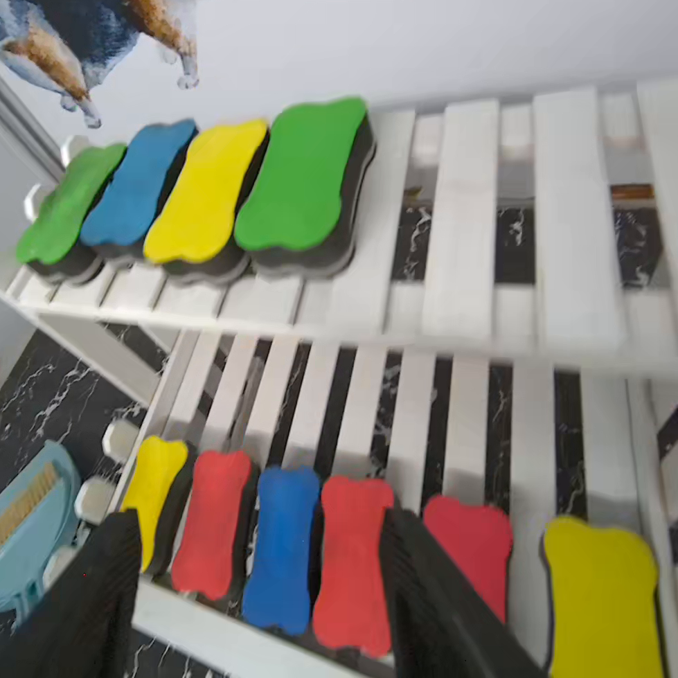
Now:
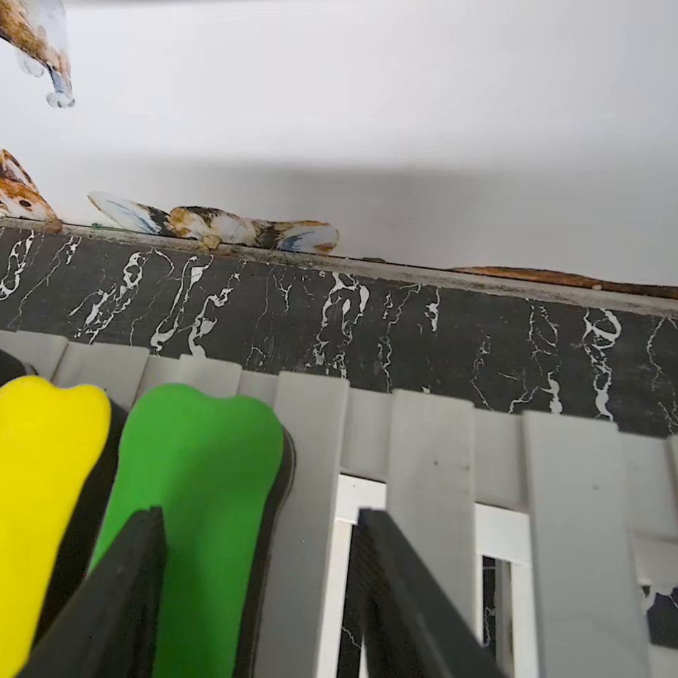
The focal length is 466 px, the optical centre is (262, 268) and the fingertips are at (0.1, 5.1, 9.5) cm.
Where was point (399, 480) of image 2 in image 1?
[448, 146]
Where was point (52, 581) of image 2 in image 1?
[240, 191]
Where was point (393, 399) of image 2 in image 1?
[445, 115]
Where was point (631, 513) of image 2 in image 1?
[603, 128]
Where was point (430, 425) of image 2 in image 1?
[469, 118]
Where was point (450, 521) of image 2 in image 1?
[481, 155]
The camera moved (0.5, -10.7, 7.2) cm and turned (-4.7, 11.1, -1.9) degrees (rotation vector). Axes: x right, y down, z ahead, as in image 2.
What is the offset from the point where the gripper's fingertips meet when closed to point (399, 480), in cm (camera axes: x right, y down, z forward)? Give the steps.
Same point in image 1: (448, 146)
Lens distortion: small
Corrected for the turn = (448, 146) rotated by (4.7, -11.1, 1.9) degrees = (357, 117)
Parallax in y = 117 - 480 = -363 px
Pixels from centre = 117 - 268 = -151 px
Depth = (focal length * move down - pixels from centre * move ahead) / parallax = (466 * (-10.7) - (-151) * 7.2) / (-363) = (-4986.2 - (-1087.2)) / (-363) = -3899 / (-363) = 10.7 cm
Right of the camera: about 3.2 cm
Down from the camera: about 4.5 cm
From the fingertips = (right, down, depth) - fingertips = (3.2, 4.5, 10.7) - (0.1, 5.1, 9.5) = (3.1, -0.6, 1.2) cm
Between the fingers? maybe
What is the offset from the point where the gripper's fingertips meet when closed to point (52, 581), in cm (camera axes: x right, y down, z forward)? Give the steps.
Same point in image 1: (240, 191)
Lens distortion: small
Corrected for the turn = (240, 191) rotated by (4.7, -11.1, 1.9) degrees = (150, 146)
Parallax in y = 146 - 581 = -435 px
Pixels from centre = 146 - 268 = -122 px
Depth = (focal length * move down - pixels from centre * move ahead) / parallax = (466 * (-10.7) - (-122) * 7.2) / (-435) = (-4986.2 - (-878.4)) / (-435) = -4107.8 / (-435) = 9.4 cm
Right of the camera: about -4.2 cm
Down from the camera: about 5.9 cm
From the fingertips = (right, down, depth) - fingertips = (-4.2, 5.9, 9.4) - (0.1, 5.1, 9.5) = (-4.3, 0.8, -0.1) cm
Between the fingers? maybe
